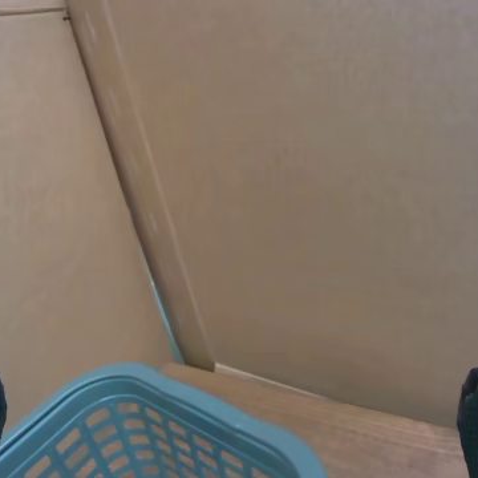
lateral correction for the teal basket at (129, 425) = left
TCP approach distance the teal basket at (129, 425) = 271 millimetres
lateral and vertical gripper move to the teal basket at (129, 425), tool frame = left: 105 millimetres / down: 328 millimetres
